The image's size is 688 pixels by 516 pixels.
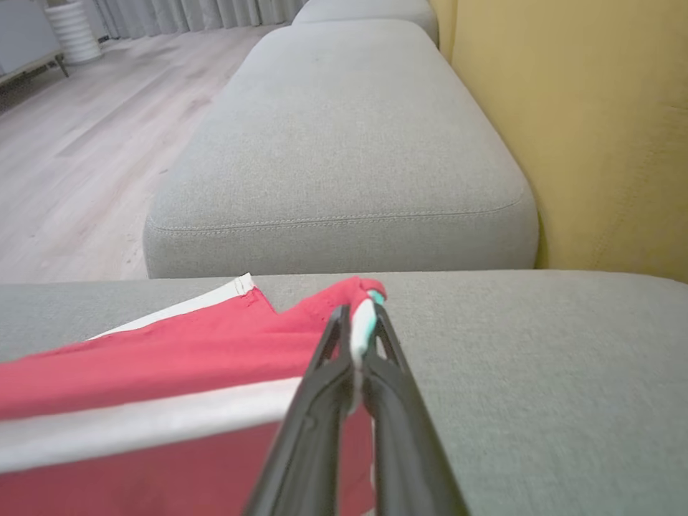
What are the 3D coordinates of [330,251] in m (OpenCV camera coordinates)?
(-0.017, -0.008, 0.459)

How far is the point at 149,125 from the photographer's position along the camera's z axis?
1.622 m

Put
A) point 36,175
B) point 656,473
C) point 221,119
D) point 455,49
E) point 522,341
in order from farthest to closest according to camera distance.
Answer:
point 36,175 → point 455,49 → point 221,119 → point 522,341 → point 656,473

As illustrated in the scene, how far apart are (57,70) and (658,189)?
345.3cm

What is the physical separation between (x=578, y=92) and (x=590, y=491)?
1.400 ft

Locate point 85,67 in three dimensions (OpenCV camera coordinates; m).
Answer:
(-1.792, -1.321, 2.540)

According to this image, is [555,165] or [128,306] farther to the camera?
[555,165]

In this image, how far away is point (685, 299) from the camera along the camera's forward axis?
11.39 inches

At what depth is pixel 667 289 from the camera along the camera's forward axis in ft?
0.992

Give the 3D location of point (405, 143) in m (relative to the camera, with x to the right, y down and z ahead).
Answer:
(0.090, -0.164, 0.522)

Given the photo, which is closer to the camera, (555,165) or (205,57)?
(555,165)

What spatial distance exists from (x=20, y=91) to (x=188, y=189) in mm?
2730

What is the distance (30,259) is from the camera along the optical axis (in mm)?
996

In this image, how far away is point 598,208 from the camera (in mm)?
389

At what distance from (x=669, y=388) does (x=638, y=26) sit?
0.323 m

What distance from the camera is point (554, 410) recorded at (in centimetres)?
21.0

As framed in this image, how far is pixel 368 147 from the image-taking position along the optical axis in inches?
20.29

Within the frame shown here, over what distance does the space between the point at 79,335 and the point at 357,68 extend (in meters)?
0.709

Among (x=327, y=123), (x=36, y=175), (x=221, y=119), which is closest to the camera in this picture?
(x=327, y=123)

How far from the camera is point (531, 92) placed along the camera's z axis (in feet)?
1.798

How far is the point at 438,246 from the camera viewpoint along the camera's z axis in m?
0.452

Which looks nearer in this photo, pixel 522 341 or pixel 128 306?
pixel 522 341

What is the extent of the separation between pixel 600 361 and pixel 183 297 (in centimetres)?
34.1
